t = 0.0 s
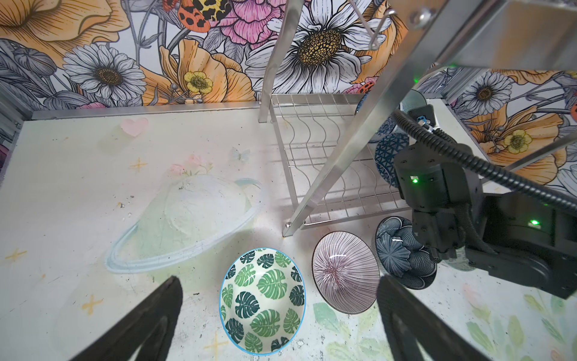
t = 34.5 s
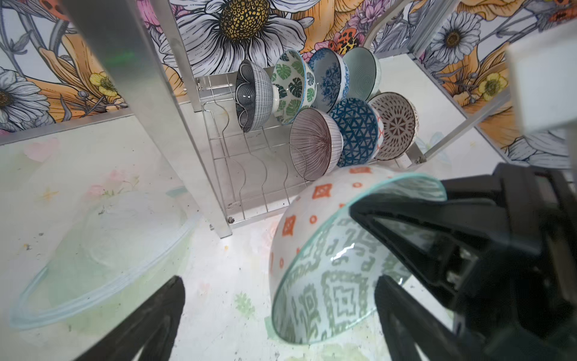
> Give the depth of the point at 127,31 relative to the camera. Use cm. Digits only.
7.1
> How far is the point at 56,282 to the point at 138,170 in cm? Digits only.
18.3
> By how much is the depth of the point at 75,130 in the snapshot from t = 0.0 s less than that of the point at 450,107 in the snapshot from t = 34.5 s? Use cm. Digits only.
13.5
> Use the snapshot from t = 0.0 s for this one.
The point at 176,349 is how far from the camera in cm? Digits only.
28.4
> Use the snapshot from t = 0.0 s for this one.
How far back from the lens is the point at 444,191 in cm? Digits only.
21.5
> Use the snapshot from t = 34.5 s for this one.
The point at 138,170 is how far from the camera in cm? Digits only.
37.3
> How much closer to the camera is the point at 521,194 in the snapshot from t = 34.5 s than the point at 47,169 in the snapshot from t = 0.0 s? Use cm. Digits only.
25.7
